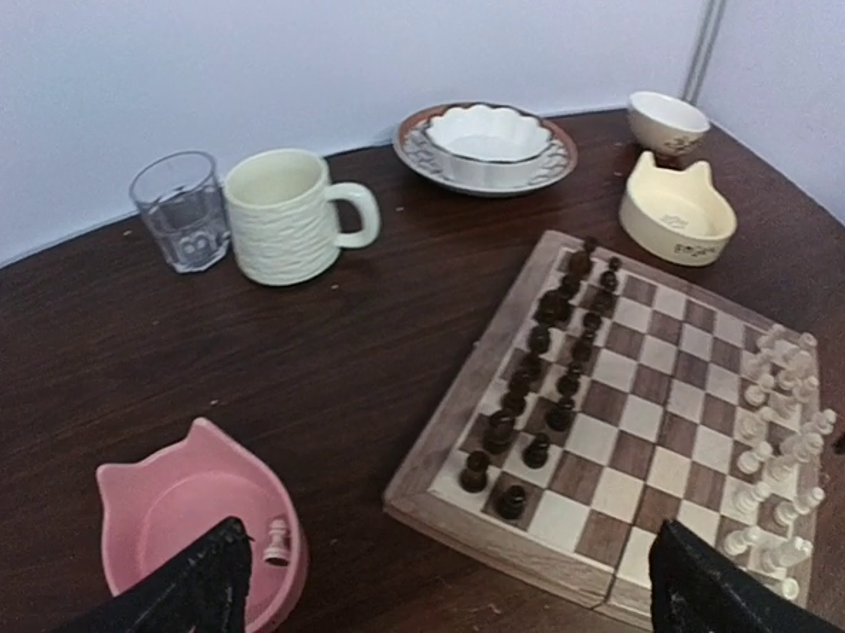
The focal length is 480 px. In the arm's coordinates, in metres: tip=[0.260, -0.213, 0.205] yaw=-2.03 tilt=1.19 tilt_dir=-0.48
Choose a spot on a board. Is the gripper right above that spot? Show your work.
Board: at (650, 448)
Spot straight below the gripper: (430, 629)
Offset right in the image ≈ 0.142 m
Offset up in the image ≈ 0.108 m
Image right, in the arm's axes = (cos(yaw), sin(yaw)) = (cos(-2.03), sin(-2.03)) = (-0.443, -0.896)
Image up, in the arm's axes = (-sin(yaw), cos(yaw)) = (0.896, -0.443)
Move = offset right * image right + offset up * image up = 0.142 * (-0.443, -0.896) + 0.108 * (0.896, -0.443) = (0.034, -0.175) m
New position = tip + move = (0.260, -0.213) + (0.034, -0.175) = (0.294, -0.388) m
Length of the move = sqrt(0.034^2 + (-0.175)^2) = 0.178 m
Lined up (within 0.02 m)? 0.178 >= 0.02, so no
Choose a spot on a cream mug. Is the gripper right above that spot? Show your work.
Cream mug: at (283, 221)
Spot straight below the gripper: (430, 629)
Offset right in the image ≈ -0.128 m
Offset up in the image ≈ 0.268 m
Image right, in the arm's axes = (cos(yaw), sin(yaw)) = (cos(-2.03), sin(-2.03)) = (-0.443, -0.896)
Image up, in the arm's axes = (-sin(yaw), cos(yaw)) = (0.896, -0.443)
Move = offset right * image right + offset up * image up = -0.128 * (-0.443, -0.896) + 0.268 * (0.896, -0.443) = (0.297, -0.004) m
New position = tip + move = (0.260, -0.213) + (0.297, -0.004) = (0.557, -0.217) m
Length of the move = sqrt(0.297^2 + (-0.004)^2) = 0.297 m
Lined up (within 0.02 m)? 0.297 >= 0.02, so no
